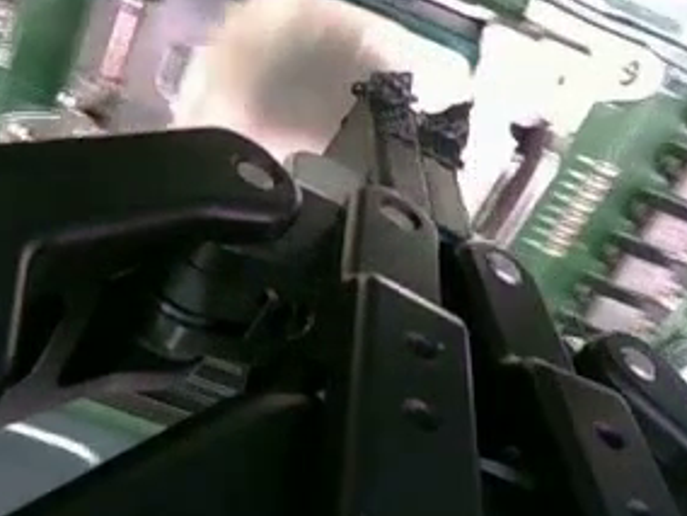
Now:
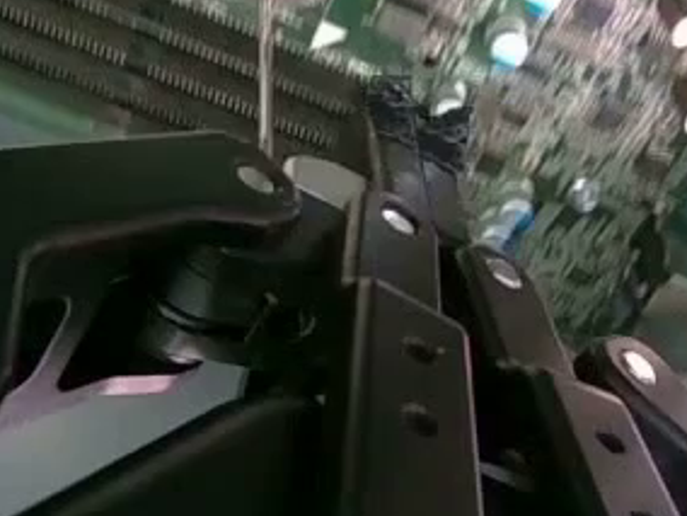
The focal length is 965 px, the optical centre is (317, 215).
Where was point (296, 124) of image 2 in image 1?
hidden
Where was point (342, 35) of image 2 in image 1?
hidden
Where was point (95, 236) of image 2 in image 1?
on the gripper
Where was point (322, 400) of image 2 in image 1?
on the gripper
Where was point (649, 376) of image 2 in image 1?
on the gripper
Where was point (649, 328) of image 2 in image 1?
out of view
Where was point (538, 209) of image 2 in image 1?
out of view
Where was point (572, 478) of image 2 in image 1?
on the gripper
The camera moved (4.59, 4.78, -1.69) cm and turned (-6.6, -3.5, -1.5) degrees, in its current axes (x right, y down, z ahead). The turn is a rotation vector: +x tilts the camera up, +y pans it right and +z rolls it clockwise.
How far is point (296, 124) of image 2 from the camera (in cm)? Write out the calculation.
Match in image 1: hidden, so can't triangulate
Estimated depth ≈ 23.0 cm
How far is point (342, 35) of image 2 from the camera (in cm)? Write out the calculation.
Match in image 1: hidden, so can't triangulate
Estimated depth ≈ 21.5 cm
